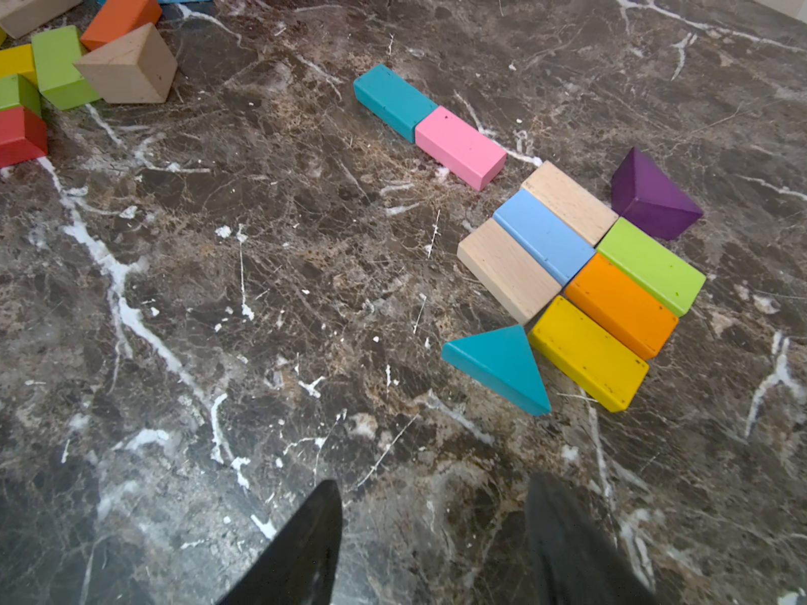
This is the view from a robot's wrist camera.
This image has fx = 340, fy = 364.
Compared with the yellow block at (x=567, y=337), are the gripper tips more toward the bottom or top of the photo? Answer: bottom
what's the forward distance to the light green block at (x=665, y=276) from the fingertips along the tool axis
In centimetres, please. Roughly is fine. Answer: 13
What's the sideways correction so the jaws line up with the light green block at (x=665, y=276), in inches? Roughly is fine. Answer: right by 5
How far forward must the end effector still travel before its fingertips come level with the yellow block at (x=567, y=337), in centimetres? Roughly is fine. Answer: 10
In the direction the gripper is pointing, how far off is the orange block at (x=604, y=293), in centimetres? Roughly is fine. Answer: 12
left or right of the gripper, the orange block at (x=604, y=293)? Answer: right
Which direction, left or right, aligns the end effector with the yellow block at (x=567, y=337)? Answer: right
